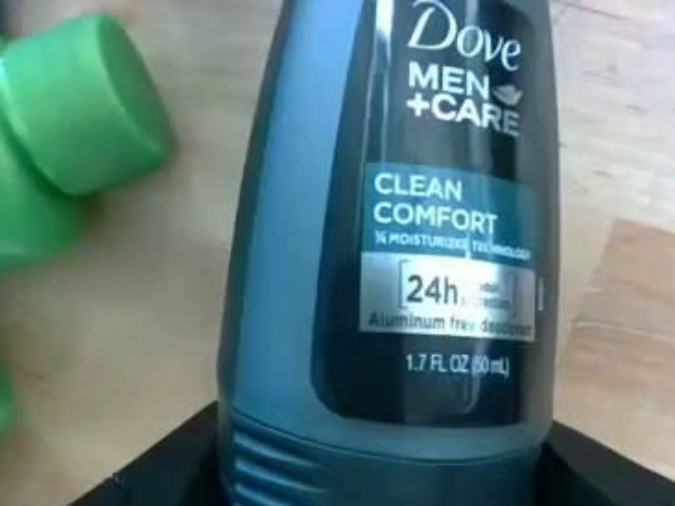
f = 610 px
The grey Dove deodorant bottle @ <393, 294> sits 4.6 centimeters from the gripper's fingertips.
